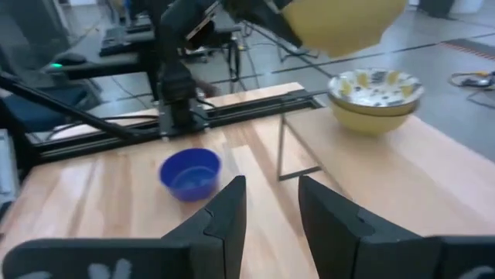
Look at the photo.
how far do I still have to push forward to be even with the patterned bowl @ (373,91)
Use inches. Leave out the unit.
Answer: 11.3
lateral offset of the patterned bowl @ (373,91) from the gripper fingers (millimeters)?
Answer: 180 to the right
